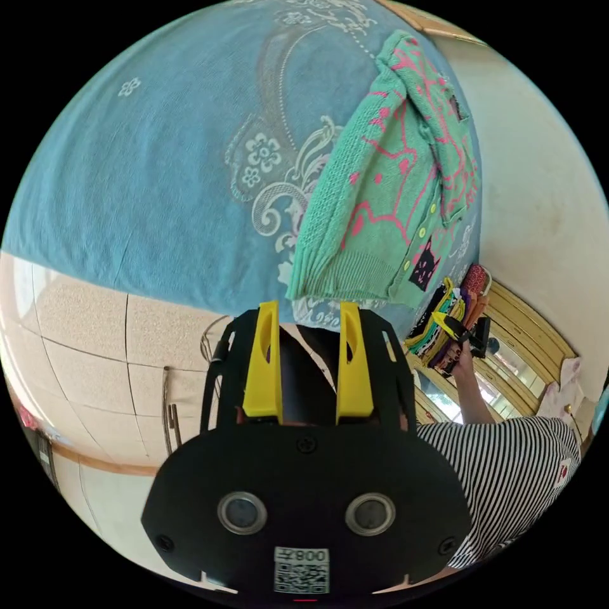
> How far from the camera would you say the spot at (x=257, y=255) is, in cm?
about 20.3 centimetres
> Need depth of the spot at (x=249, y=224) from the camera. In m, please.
about 0.177 metres
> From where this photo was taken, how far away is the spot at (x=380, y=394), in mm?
about 67 millimetres
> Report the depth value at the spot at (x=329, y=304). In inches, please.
about 12.7 inches
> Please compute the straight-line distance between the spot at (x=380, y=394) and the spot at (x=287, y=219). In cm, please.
about 20.3 centimetres
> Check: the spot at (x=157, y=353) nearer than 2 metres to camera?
yes
